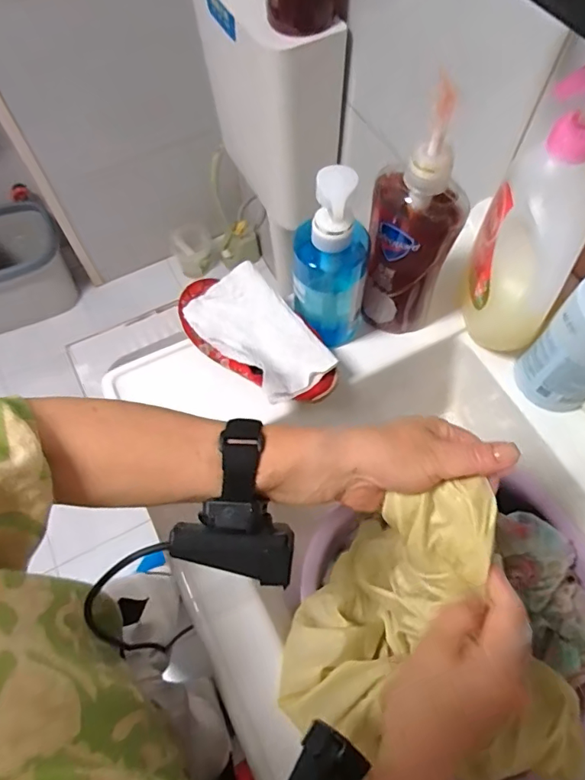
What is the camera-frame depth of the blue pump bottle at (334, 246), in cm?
45.5
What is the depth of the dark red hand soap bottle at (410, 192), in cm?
44.1
